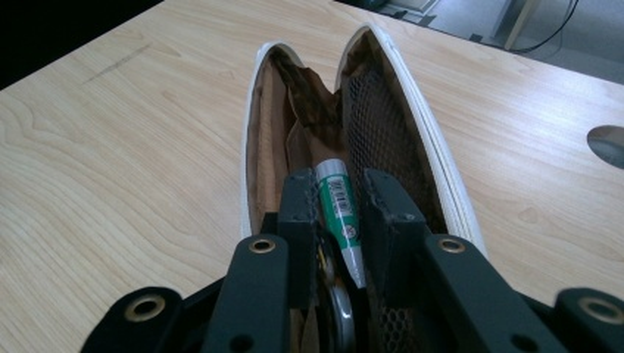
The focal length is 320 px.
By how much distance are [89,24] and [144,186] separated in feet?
1.401

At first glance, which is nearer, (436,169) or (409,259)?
(409,259)

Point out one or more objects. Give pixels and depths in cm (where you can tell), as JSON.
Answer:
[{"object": "open white pencil case", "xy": [258, 133], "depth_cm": 15.2}, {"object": "green tube", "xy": [339, 202]}]

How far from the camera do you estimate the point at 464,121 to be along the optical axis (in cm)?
28.4

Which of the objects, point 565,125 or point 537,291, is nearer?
point 537,291

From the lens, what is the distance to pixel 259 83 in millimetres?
169

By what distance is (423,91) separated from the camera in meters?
0.310

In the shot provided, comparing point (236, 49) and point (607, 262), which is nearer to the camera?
point (607, 262)

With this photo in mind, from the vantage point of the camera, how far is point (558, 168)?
0.249 m

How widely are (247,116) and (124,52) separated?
33.0cm

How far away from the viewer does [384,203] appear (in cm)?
8.2

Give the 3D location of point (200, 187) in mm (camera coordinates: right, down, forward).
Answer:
(-90, 9, 260)

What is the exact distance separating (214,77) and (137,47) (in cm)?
12.6

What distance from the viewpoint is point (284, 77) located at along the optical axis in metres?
0.226

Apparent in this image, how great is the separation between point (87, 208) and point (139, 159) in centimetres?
5.6

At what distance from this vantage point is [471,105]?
295mm

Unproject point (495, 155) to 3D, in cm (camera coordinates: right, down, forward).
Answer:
(15.0, -1.7, 26.0)

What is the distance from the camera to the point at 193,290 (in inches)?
8.36
